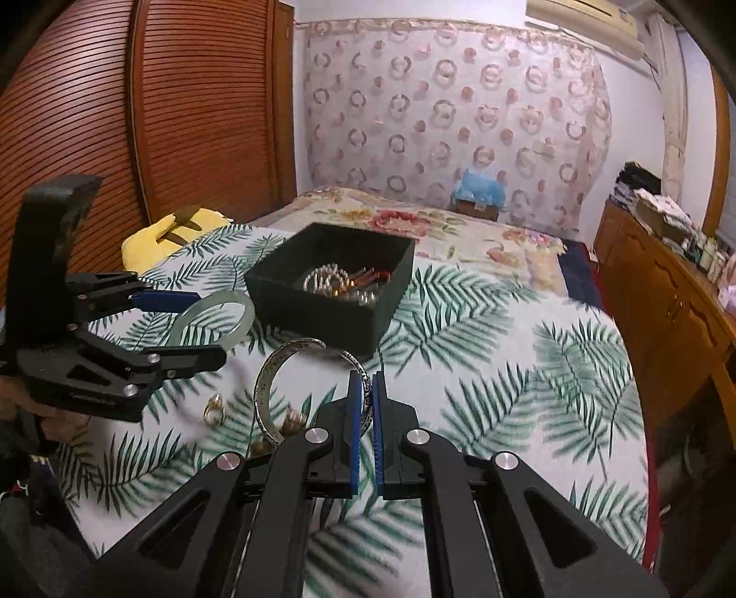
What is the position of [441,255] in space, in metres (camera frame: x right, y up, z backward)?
(0.272, 0.201, -0.992)

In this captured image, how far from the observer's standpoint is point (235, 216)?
112.3 centimetres

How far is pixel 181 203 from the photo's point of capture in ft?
2.716

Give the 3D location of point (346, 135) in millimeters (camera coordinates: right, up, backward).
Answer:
(-153, 1366, -1901)

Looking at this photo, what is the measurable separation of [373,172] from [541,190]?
1273 millimetres

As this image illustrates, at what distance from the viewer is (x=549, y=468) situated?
0.489 ft

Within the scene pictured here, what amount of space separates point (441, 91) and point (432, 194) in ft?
2.662

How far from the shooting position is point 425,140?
5.721ft

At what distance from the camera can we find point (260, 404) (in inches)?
5.22

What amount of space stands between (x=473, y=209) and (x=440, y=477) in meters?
1.905

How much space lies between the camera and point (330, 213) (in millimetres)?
1232

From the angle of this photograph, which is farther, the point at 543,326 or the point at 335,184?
the point at 335,184

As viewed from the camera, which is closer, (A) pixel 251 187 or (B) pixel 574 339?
(B) pixel 574 339

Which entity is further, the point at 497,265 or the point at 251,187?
the point at 251,187

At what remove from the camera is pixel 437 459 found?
0.067 meters

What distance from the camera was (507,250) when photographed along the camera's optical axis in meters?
1.041

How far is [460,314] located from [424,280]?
6.8 cm
